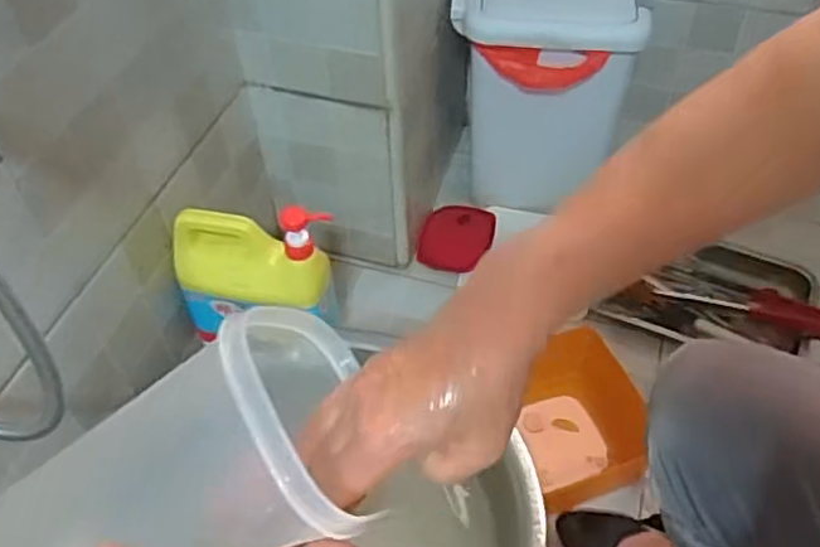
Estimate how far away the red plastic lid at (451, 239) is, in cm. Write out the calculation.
Endpoints: (417, 238), (494, 238)
Actual size ≈ 12.0 cm
Apparent size = 494 − 417 = 77 px
Focal length ≈ 750 px
Distance from the camera = focal length × actual size ÷ apparent size = 750 × 12.0 ÷ 77 = 116.9 cm
